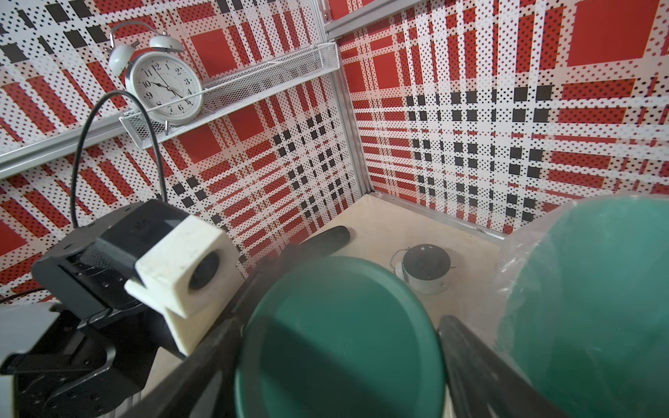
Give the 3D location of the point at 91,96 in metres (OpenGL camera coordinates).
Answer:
(-0.440, 0.183, -0.419)

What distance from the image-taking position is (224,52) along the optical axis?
519 millimetres

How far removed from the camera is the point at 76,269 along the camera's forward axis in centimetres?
14.6

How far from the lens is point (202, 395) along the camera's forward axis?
72 mm

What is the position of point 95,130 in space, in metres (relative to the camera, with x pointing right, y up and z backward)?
(-0.434, 0.126, -0.420)

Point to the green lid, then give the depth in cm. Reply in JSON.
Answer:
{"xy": [340, 344], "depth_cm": 8.8}

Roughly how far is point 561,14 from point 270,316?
1.579ft

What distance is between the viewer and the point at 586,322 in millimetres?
228

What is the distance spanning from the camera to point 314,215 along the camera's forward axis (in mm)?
782

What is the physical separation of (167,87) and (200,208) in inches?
10.40

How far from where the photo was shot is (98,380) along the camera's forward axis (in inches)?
6.56

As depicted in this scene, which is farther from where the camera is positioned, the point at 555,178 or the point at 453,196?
the point at 453,196

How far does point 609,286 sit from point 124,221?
354 mm

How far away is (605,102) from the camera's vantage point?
0.32 meters

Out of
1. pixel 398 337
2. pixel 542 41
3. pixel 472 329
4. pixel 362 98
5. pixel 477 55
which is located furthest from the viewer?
pixel 362 98

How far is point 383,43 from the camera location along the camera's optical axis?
1.743 feet

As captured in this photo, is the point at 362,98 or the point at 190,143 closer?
the point at 190,143

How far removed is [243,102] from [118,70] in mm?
194
